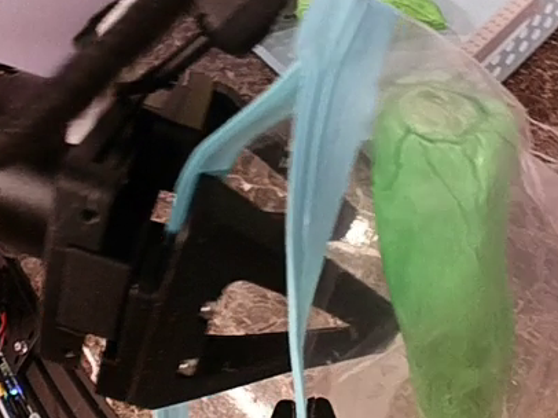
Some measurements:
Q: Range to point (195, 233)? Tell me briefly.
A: Point (195, 233) appears at a camera distance of 9.9 cm.
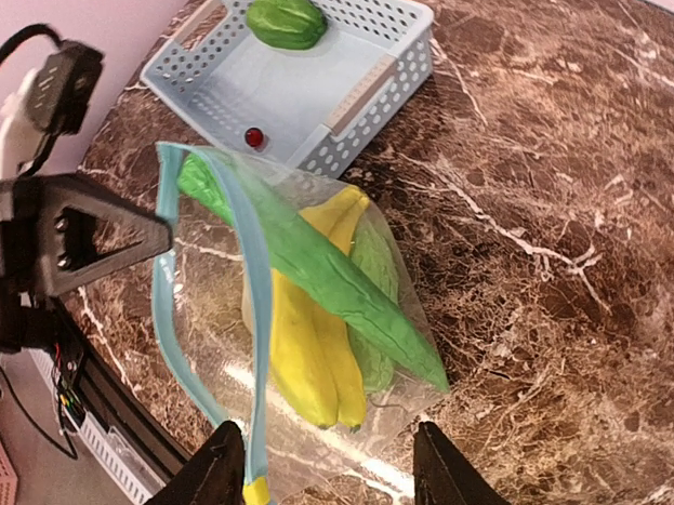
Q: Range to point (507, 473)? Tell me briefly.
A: Point (507, 473) appears at a camera distance of 23.3 cm.
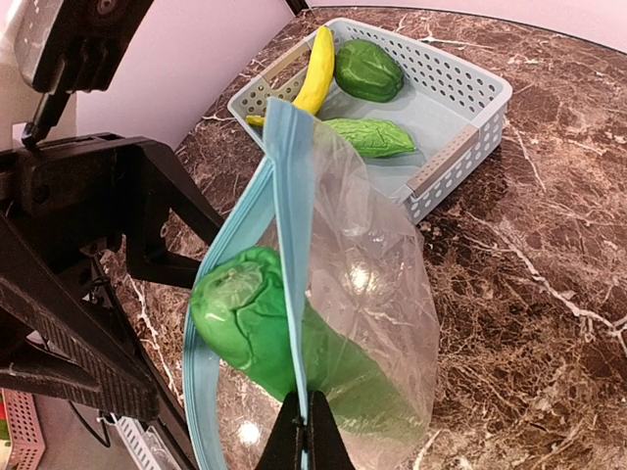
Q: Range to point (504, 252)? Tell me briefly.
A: Point (504, 252) appears at a camera distance of 27.0 cm.
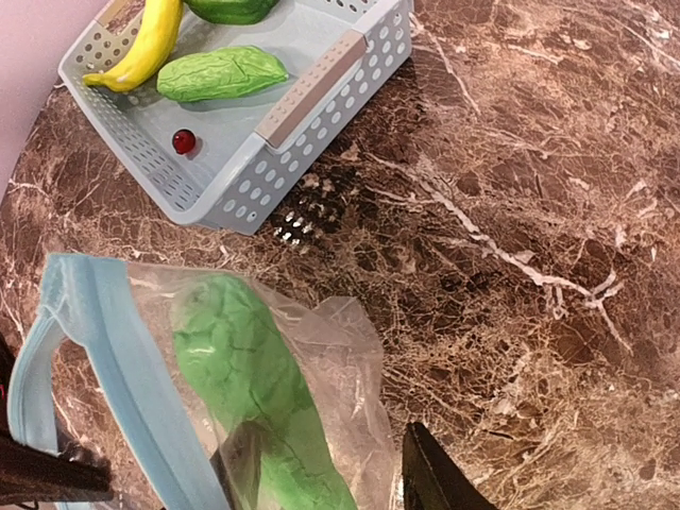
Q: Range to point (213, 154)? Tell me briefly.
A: Point (213, 154) appears at a camera distance of 28.2 cm.
